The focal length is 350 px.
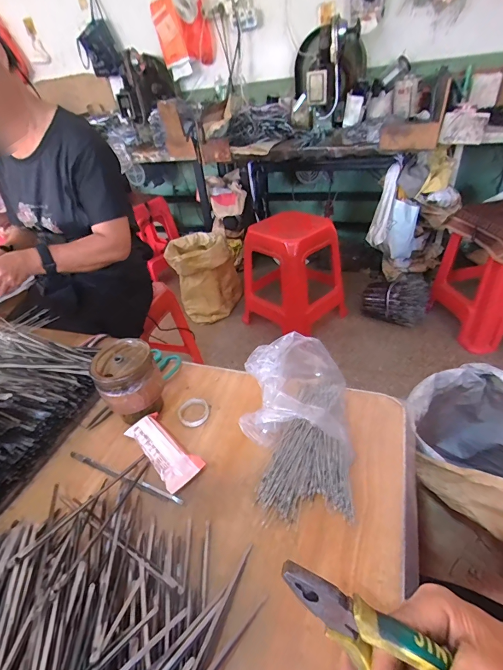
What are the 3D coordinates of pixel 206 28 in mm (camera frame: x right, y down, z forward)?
(-246, -1666, 1891)

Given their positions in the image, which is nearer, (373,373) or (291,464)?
(291,464)

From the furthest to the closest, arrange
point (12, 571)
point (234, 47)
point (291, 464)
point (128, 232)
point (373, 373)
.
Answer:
point (234, 47)
point (373, 373)
point (128, 232)
point (291, 464)
point (12, 571)

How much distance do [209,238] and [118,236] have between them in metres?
1.050

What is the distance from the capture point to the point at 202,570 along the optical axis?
14.19 inches

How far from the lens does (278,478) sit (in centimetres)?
41.9

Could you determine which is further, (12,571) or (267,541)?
(267,541)

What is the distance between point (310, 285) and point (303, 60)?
1.159 meters

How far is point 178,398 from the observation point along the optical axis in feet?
1.820

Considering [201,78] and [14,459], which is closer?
[14,459]

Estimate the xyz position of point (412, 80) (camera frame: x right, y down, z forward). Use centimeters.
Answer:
(77.6, -122.9, 168.0)

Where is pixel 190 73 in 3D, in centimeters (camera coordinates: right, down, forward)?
(-35.2, -150.9, 200.9)

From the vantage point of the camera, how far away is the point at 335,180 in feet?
6.734

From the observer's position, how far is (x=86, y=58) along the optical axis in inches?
80.02

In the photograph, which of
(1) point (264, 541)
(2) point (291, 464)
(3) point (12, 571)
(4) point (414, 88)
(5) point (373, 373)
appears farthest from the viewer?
(4) point (414, 88)

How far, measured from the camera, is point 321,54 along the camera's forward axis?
5.291ft

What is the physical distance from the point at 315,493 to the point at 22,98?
953mm

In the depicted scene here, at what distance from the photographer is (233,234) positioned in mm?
2143

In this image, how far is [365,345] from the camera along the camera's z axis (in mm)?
1598

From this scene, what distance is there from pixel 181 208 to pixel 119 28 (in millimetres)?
1055

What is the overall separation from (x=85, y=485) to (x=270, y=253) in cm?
125.0

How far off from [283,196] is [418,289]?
1.208 meters

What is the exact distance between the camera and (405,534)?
14.61 inches
